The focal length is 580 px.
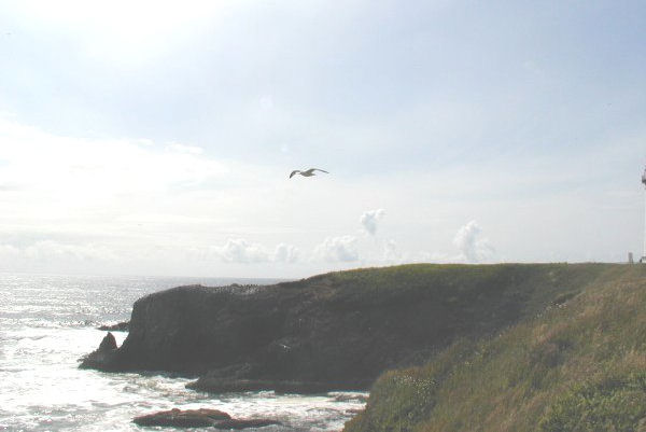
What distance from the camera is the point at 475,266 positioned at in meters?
53.9

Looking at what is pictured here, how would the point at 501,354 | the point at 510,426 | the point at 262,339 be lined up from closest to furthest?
the point at 510,426, the point at 501,354, the point at 262,339

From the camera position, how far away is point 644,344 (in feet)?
49.6

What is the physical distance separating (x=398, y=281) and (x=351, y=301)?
4.86 metres

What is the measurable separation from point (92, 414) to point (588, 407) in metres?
29.2

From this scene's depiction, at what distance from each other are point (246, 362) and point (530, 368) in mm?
33768

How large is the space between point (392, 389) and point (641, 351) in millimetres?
8170

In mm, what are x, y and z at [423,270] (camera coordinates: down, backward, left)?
(5065, -53094, -9286)

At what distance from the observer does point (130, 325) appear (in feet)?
184

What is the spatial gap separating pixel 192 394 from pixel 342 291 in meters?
16.7

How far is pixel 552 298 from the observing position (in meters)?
44.8

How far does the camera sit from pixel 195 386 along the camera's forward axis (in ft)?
140

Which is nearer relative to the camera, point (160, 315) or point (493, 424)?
point (493, 424)

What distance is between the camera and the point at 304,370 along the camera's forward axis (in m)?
44.3

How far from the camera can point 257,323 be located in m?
50.4

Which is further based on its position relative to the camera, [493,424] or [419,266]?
[419,266]

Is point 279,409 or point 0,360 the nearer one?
point 279,409

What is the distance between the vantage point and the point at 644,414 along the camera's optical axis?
1191 centimetres

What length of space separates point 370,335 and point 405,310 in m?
3.88

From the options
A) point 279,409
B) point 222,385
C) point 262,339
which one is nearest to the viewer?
point 279,409

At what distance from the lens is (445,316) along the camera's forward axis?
46781 mm

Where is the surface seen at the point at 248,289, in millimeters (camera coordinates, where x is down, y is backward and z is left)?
(6873, -54031, 7024)

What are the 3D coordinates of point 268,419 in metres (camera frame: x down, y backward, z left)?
(11.10, -31.39, 2.97)
